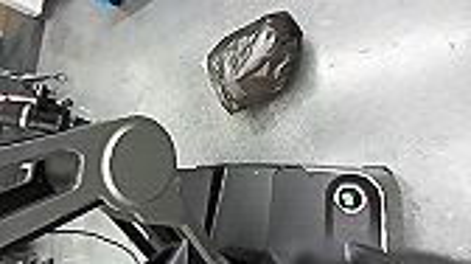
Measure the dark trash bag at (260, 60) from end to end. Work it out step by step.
Real size ≈ 30.8 cm
Opposite edges: (215, 83), (300, 41)
Size in the image = √((300 − 215)² + (83 − 41)²) = 95 px
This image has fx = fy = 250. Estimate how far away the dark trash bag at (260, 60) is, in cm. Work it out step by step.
Distance from the camera = focal length × real size ÷ size in the image = 250 × 30.8 ÷ 95 = 81.1 cm
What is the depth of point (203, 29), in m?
1.264
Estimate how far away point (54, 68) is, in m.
2.436
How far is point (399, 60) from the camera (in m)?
0.746
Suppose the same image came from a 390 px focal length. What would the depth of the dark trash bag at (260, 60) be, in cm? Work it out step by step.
Distance from the camera = focal length × real size ÷ size in the image = 390 × 30.8 ÷ 95 = 126.4 cm
